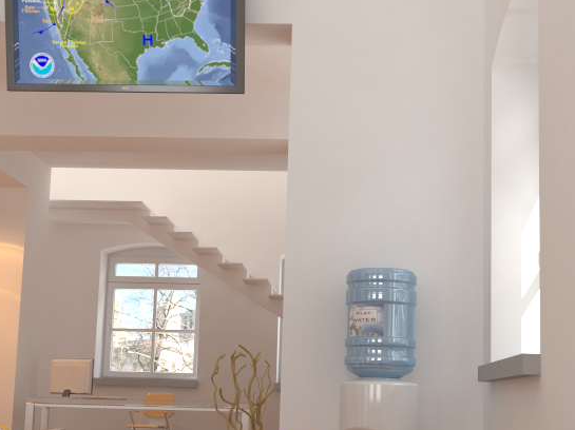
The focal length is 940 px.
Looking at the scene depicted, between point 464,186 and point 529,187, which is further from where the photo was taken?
point 464,186

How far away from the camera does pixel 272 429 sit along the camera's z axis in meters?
11.4

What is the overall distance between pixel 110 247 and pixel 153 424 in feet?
7.84

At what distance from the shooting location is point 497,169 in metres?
5.02

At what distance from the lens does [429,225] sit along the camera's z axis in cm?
529

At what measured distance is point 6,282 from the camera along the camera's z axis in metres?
10.0

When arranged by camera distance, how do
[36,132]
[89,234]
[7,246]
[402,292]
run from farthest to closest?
[89,234], [7,246], [36,132], [402,292]

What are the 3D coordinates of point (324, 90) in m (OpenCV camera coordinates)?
(0.22, -0.72, 5.50)

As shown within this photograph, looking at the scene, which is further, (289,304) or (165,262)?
(165,262)

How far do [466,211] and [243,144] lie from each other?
10.8ft

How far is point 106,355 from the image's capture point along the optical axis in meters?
12.0

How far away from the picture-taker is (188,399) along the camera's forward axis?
11536 mm

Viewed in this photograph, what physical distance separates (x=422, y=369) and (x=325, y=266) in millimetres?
795

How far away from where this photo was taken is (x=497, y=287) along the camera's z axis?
4897 millimetres

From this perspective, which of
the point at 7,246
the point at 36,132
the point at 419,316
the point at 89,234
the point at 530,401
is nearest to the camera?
the point at 530,401

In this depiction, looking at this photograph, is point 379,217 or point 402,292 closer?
point 402,292

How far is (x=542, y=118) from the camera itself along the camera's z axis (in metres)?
3.64

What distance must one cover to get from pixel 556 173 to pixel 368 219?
204cm

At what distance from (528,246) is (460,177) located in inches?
24.6

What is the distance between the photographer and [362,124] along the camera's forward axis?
5438 millimetres

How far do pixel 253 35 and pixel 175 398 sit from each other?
6.78m

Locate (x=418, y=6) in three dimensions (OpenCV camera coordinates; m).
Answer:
(0.77, -1.22, 5.55)

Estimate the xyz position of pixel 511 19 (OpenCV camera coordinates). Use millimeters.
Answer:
(1120, -976, 4729)
